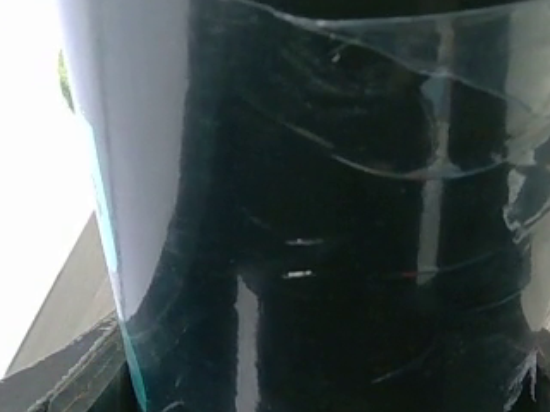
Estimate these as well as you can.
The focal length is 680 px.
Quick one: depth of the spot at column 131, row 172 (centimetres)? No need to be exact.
Close to 8 centimetres.
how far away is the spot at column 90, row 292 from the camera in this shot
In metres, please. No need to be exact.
0.68 metres or so.
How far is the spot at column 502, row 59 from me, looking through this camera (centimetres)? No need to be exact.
It's 6 centimetres away.
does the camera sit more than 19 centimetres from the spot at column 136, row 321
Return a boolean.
false
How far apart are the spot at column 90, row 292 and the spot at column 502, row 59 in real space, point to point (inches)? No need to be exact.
Approximately 26 inches.
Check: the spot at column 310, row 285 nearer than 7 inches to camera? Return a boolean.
true
